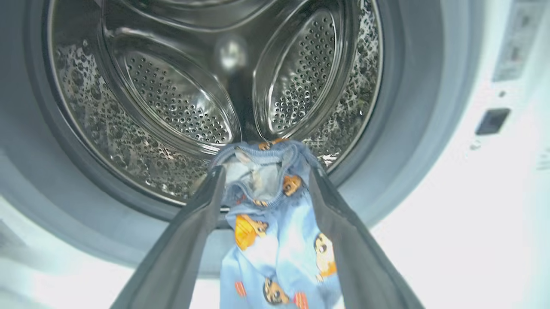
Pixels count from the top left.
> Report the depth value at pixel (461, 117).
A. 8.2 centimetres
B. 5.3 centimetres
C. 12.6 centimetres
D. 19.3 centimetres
C. 12.6 centimetres
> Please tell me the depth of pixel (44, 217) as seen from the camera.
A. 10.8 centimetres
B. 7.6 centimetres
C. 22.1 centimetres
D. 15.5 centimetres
D. 15.5 centimetres
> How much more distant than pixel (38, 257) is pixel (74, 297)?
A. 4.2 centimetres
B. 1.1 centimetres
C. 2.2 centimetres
A. 4.2 centimetres
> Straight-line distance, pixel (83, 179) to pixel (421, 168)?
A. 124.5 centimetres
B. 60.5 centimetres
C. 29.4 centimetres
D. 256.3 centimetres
C. 29.4 centimetres
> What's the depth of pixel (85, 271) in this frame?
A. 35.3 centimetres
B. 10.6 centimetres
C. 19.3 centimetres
C. 19.3 centimetres
